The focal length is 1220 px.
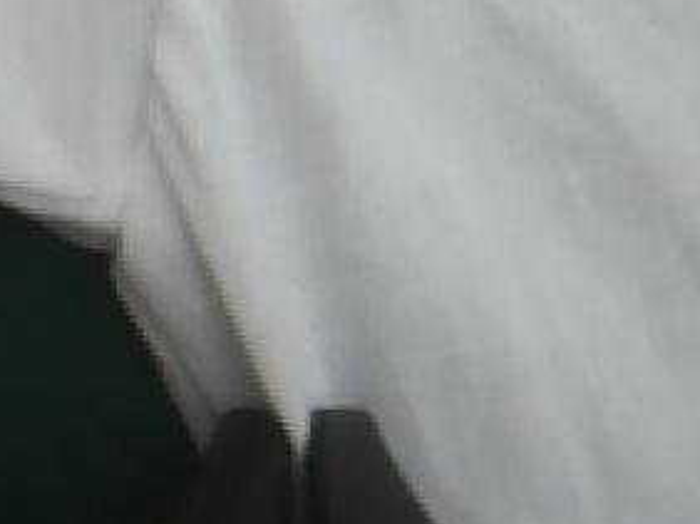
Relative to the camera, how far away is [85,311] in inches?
4.68

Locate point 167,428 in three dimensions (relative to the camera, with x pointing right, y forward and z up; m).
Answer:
(-0.018, 0.121, -0.016)

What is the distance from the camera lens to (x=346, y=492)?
99 millimetres

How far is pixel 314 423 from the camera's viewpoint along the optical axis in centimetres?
11.4

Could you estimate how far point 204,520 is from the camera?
95 millimetres

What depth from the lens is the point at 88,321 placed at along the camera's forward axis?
11.9 centimetres

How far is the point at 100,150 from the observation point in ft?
0.392

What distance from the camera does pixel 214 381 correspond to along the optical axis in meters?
0.122

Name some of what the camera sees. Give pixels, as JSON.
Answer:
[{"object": "T-shirt", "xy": [629, 18]}]

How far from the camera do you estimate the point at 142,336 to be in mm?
121
